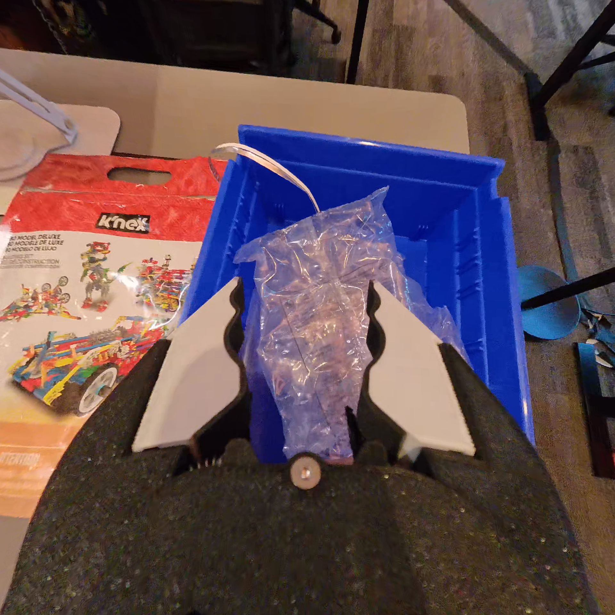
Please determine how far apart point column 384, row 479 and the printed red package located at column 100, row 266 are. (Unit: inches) 13
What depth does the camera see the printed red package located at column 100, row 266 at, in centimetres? 26
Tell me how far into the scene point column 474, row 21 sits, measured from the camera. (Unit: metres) 1.91
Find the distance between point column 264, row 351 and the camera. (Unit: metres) 0.18
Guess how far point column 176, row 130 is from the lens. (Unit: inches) 13
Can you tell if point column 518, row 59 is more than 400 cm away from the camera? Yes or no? No
